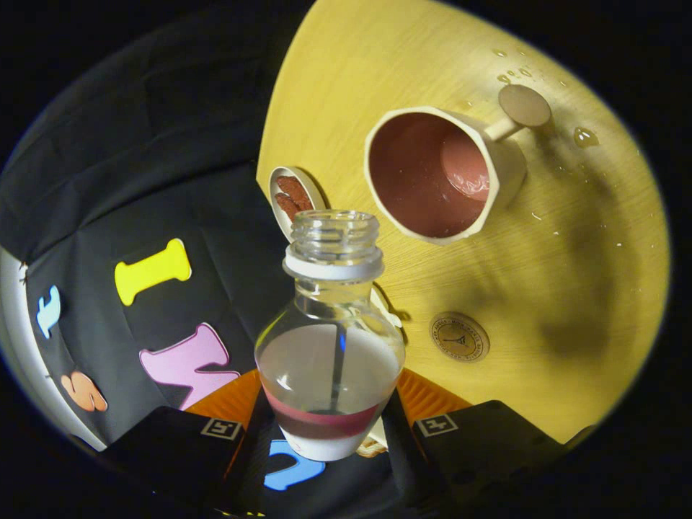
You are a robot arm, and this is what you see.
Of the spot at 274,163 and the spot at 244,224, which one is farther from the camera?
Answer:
the spot at 244,224
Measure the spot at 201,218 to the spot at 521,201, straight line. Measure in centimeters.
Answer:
roughly 87.2 centimeters
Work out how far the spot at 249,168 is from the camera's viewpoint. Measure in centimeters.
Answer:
roughly 87.1 centimeters
